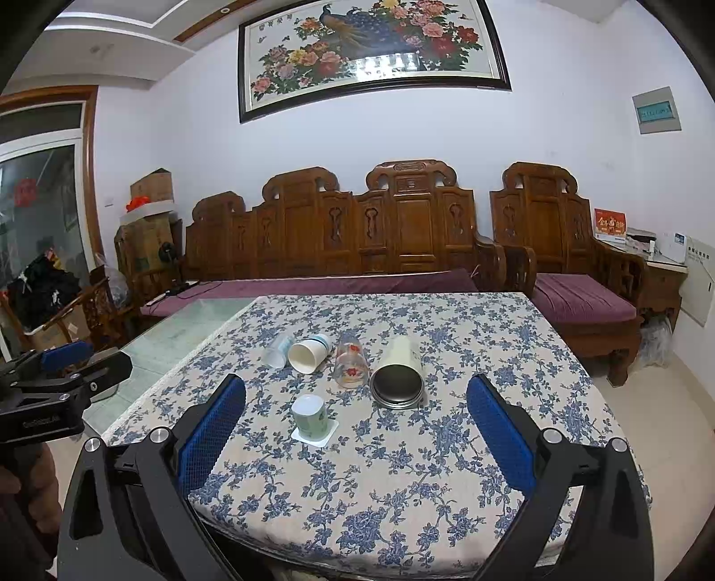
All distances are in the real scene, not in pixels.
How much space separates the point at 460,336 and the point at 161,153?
2.73 metres

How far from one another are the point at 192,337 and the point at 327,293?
2.340 ft

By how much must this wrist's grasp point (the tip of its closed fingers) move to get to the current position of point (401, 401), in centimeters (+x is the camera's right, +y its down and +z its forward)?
(7.6, 13.5, 31.7)

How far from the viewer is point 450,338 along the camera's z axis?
63.3 cm

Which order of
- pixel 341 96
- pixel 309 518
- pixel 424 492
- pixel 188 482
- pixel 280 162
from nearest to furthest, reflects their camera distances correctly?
pixel 188 482 → pixel 309 518 → pixel 424 492 → pixel 341 96 → pixel 280 162

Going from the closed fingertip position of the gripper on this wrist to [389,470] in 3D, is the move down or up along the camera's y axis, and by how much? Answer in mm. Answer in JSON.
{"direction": "down", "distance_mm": 196}

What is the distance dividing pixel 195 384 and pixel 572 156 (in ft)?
6.92

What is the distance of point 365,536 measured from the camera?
233 millimetres

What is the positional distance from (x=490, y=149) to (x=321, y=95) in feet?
3.59

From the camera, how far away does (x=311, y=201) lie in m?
1.61

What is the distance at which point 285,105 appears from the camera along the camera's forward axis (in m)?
1.44

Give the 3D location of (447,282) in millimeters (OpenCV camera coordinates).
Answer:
(451, -93, 1310)

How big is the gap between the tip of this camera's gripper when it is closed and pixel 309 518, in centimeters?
27.4

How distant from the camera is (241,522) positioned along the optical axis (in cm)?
24.5

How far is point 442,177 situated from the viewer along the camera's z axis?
1.40m

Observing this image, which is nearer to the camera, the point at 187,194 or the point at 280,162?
the point at 280,162

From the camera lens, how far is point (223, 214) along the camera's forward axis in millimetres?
1787

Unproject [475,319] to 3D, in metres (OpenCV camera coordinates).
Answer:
(0.324, 0.051, 0.701)

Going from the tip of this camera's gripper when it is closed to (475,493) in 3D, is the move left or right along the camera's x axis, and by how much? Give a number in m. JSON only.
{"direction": "right", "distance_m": 0.152}

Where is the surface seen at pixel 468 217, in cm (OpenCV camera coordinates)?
(63.1, -46.6, 140.2)

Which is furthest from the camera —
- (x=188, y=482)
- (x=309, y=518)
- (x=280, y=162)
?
(x=280, y=162)

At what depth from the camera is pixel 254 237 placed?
1.75 meters

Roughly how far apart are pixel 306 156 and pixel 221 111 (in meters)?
0.88

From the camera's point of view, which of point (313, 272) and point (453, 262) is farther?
point (313, 272)

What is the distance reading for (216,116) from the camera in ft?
5.13

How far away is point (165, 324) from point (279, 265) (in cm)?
93.7
